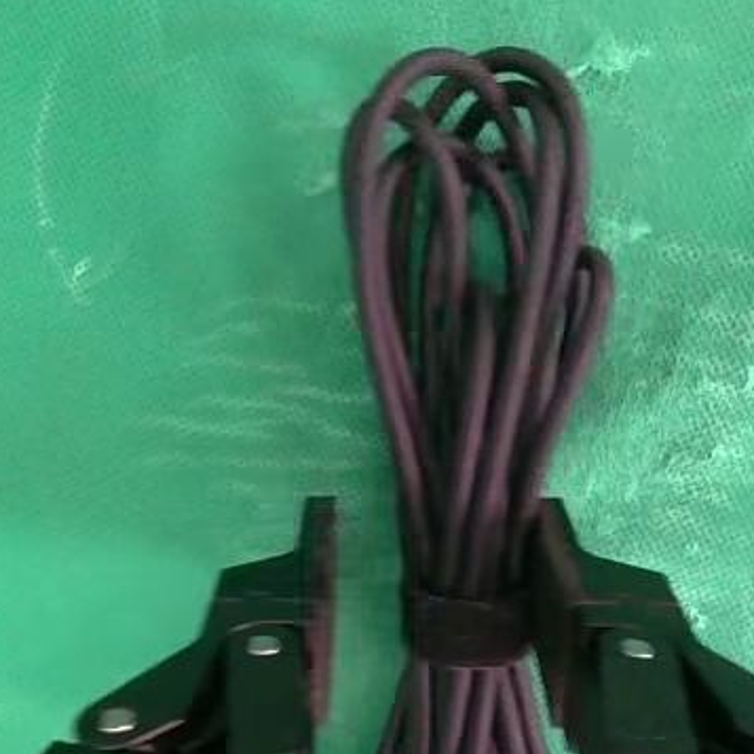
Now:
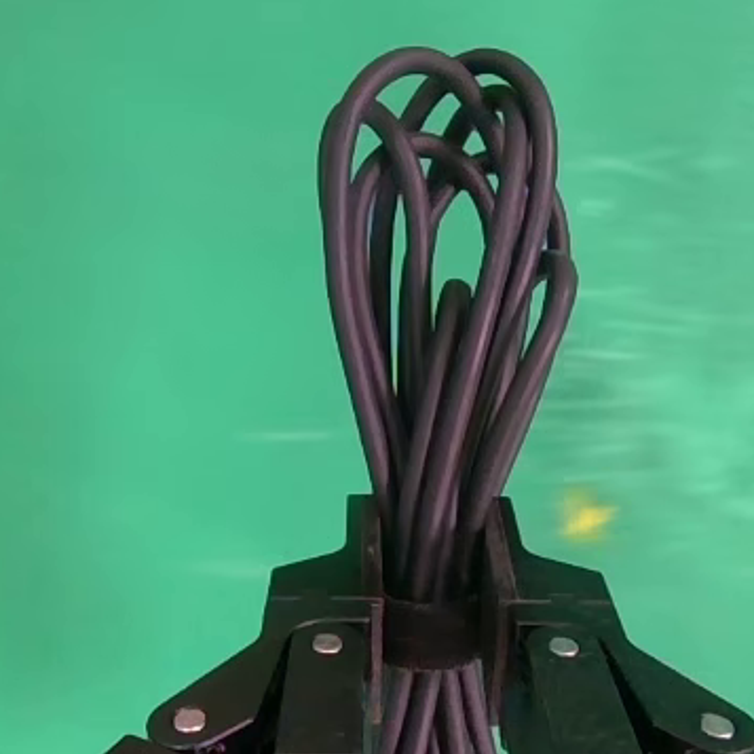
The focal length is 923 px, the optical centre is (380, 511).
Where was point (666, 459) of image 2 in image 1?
hidden
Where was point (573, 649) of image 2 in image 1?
on the gripper
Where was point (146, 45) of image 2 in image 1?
out of view
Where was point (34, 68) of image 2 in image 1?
out of view
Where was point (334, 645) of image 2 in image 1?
on the gripper
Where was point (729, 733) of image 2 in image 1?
on the gripper
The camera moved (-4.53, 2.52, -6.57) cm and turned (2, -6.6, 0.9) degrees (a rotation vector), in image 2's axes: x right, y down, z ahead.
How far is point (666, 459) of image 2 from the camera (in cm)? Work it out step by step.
In image 1: hidden, so can't triangulate
Depth by eye ≈ 23.6 cm
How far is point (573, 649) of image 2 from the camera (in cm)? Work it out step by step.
In image 1: it moves with the camera, so can't triangulate
Depth by eye ≈ 12.1 cm
